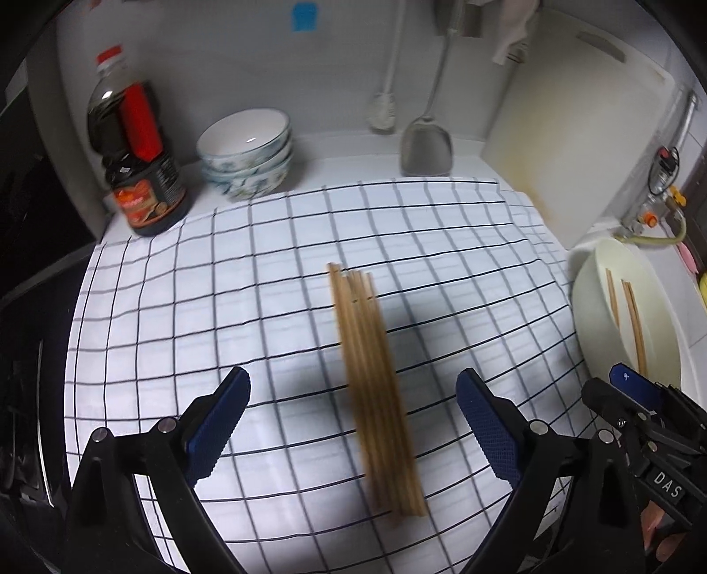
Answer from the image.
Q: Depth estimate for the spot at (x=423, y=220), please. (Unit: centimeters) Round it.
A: 33
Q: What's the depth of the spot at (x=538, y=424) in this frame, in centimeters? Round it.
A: 6
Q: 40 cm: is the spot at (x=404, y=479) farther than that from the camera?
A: No.
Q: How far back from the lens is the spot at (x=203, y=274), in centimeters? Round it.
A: 26
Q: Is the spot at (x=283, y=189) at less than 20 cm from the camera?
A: No.
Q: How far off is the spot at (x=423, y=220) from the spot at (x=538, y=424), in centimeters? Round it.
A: 31
